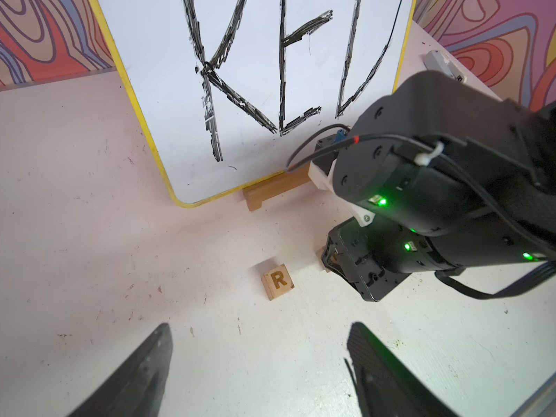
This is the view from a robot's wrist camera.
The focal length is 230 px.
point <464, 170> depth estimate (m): 0.116
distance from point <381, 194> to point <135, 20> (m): 0.215
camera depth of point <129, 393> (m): 0.063
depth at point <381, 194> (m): 0.134
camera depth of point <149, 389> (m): 0.077
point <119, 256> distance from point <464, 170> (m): 0.354
